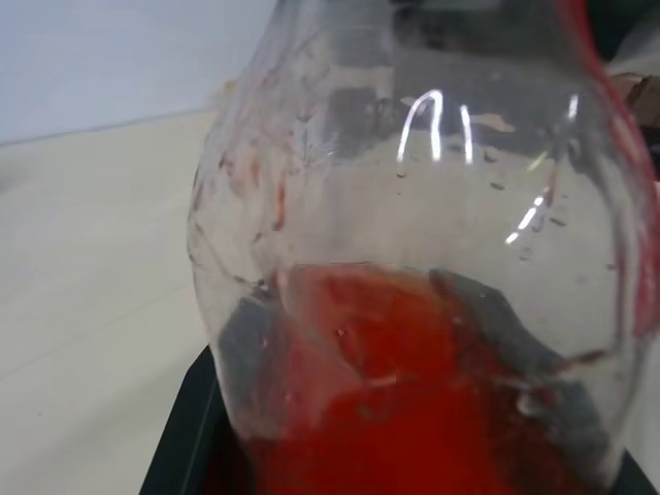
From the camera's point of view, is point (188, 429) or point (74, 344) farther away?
Point (74, 344).
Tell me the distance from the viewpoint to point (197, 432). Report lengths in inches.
Approx. 2.4 inches.
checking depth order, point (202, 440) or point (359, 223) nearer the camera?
Point (202, 440).
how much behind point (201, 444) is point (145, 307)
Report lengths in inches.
Approx. 8.0 inches.
